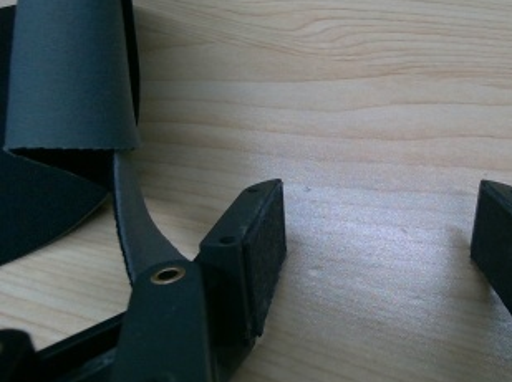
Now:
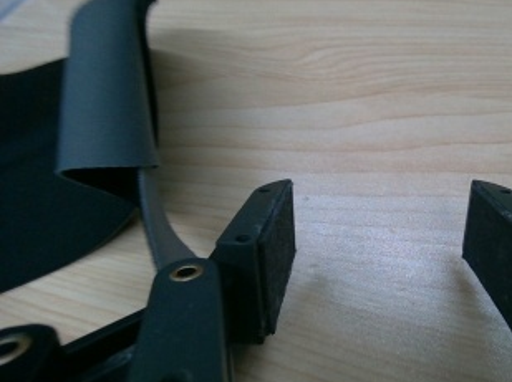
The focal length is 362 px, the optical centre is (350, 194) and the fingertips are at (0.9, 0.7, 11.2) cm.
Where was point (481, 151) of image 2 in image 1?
[499, 146]
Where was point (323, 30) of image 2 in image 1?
out of view
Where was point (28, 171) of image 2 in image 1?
out of view
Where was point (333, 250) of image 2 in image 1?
[339, 250]
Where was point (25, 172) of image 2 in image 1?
out of view
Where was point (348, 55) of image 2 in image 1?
[354, 29]
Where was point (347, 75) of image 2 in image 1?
[352, 51]
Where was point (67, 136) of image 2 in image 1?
[19, 104]
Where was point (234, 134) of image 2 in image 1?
[224, 111]
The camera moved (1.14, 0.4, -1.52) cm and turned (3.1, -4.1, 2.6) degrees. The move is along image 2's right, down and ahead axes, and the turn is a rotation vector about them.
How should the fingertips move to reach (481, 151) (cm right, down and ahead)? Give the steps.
In image 1: (499, 146)
Lens distortion: small
With the camera's turn undone = (499, 146) rotated by (-3.1, 4.1, -2.6) degrees = (527, 157)
Parallax in x = 527 - 481 = 46 px
Pixels from centre = 527 - 350 = 177 px
Depth = (focal length · move right - pixels from centre · move ahead) / parallax = (362 · 1.14 - 177 · (-1.52)) / 46 = (412.68 - (-269.04)) / 46 = 681.72 / 46 = 14.8 cm
Right of the camera = (x - centre x) · depth / focal length = (481 - 350) · 14.8 / 362 = 5.4 cm
Down from the camera = (y - centre y) · depth / focal length = (151 - 194) · 14.8 / 362 = -1.8 cm
Offset = (right, down, depth) - fingertips = (5.4, -1.8, 14.8) - (0.9, 0.7, 11.2) = (4.5, -2.5, 3.6) cm
Between the fingers? no
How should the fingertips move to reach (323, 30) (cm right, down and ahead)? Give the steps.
In image 1: out of view, so can't triangulate
Estimated depth ≈ 19.1 cm
Right of the camera = (x - centre x) · depth / focal length = (323 - 350) · 19.1 / 362 = -1.4 cm
Down from the camera = (y - centre y) · depth / focal length = (30 - 194) · 19.1 / 362 = -8.7 cm
Offset = (right, down, depth) - fingertips = (-1.4, -8.7, 19.1) - (0.9, 0.7, 11.2) = (-2.3, -9.4, 7.9) cm
Between the fingers? no
